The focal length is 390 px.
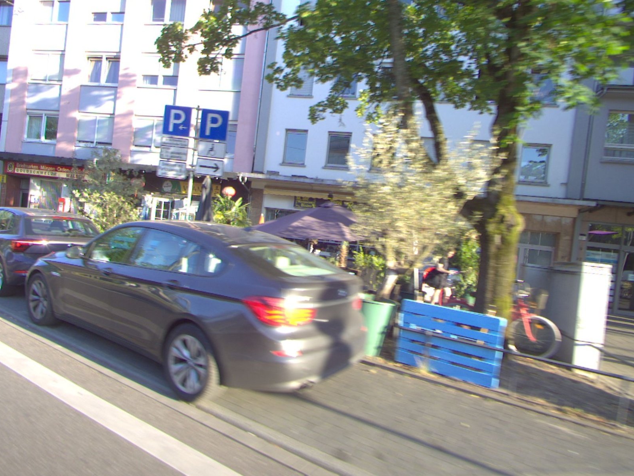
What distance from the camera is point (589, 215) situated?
14846 millimetres

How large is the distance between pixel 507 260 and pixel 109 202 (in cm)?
817

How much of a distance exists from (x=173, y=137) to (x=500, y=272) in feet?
21.2

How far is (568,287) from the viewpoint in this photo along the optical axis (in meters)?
6.14

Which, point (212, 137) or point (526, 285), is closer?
point (526, 285)

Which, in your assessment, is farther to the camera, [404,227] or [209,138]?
[209,138]

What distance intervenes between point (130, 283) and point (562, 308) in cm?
633

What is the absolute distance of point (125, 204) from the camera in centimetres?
928

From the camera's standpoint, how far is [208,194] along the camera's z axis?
32.4 feet

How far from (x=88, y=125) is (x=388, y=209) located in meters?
19.7

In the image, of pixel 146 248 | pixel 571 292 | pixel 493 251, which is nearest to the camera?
pixel 146 248

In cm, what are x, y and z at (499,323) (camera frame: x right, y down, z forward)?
(213, 96, 456)

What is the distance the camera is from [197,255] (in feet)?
11.8

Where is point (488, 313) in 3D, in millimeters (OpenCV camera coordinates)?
(2046, 872, 4661)

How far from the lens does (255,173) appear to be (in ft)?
57.3

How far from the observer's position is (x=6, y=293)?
631 centimetres

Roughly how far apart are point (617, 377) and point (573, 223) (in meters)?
10.5

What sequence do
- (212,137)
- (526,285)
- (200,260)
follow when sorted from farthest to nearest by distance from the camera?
(212,137), (526,285), (200,260)

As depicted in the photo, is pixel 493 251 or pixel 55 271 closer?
pixel 55 271

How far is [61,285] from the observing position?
484 centimetres

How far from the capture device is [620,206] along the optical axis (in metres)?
13.5

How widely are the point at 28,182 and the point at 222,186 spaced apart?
12156 mm

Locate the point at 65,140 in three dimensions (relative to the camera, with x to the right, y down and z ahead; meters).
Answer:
(-12.66, -4.72, 19.79)
